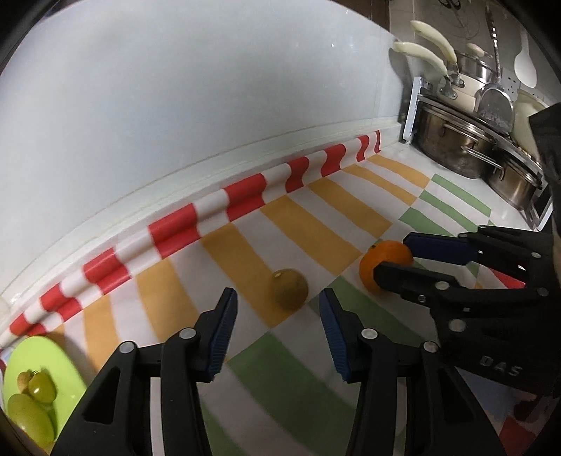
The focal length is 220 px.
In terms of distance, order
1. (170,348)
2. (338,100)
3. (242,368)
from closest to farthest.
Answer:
(170,348) < (242,368) < (338,100)

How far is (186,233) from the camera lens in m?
0.18

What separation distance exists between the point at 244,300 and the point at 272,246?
2.23 inches

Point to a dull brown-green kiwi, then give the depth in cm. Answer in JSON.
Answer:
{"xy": [289, 288], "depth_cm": 13.6}

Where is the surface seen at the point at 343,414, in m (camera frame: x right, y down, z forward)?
(0.039, 0.104, 0.092)

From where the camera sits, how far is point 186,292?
15.4 centimetres

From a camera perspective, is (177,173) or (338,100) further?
(338,100)

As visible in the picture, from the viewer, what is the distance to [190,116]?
147 millimetres

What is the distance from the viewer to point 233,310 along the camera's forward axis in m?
0.11

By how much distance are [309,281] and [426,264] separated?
0.12m

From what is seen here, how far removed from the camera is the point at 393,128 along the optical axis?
0.36 metres

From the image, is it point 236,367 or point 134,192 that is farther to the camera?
point 134,192

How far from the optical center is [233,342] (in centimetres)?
12.8

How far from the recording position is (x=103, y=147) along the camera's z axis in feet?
0.36

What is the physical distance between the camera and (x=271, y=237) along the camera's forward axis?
19.5cm

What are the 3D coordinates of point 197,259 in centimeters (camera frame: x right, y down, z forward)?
(-7.0, 1.8, 17.8)

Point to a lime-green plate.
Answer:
[53,354]

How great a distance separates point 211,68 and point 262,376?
0.23m

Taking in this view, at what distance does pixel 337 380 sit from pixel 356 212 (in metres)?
0.17
